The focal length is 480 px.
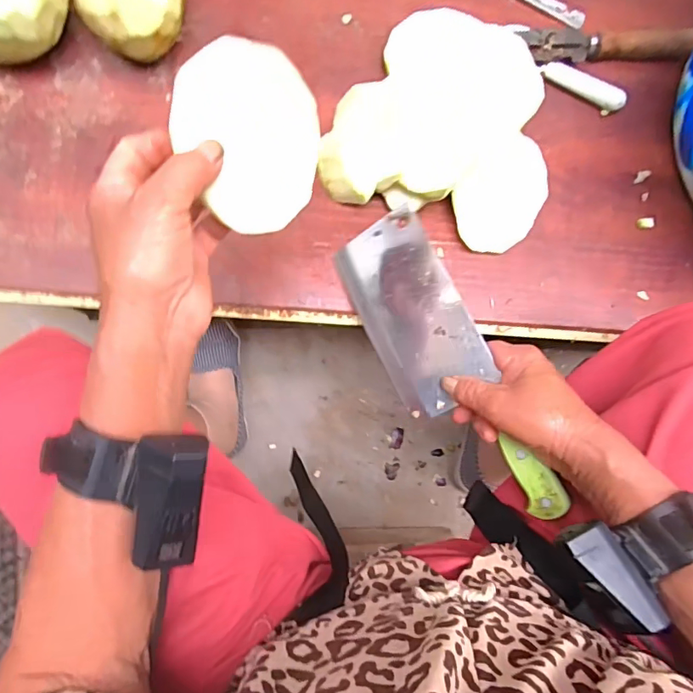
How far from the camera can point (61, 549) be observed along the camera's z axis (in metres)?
0.222

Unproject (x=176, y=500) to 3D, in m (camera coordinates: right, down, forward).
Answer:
(-0.081, 0.073, 0.209)

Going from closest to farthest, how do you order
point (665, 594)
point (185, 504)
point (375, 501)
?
point (185, 504)
point (665, 594)
point (375, 501)

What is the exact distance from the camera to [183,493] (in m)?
0.211

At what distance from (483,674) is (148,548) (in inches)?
6.89

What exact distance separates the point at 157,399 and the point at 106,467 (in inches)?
1.72

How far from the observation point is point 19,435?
0.285 m

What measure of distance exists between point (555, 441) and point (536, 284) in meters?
0.203

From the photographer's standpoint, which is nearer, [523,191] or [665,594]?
[665,594]

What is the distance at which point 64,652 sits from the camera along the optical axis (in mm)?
217

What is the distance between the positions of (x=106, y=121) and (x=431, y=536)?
25.63 inches

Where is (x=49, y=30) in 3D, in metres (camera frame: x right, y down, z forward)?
(-0.251, -0.260, 0.410)

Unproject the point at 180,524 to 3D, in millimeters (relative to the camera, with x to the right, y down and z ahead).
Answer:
(-82, 87, 216)

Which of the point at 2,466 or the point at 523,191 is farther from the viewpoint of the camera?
the point at 523,191

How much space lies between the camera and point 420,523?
2.381 feet

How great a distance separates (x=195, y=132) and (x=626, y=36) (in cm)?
46.5

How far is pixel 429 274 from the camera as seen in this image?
435 millimetres

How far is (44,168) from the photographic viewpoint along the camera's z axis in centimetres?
43.7

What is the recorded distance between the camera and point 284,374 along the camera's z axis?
730mm

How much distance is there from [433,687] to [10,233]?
1.601ft

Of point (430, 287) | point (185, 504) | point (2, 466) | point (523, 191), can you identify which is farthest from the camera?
point (523, 191)

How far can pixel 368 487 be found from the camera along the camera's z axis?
0.725 metres
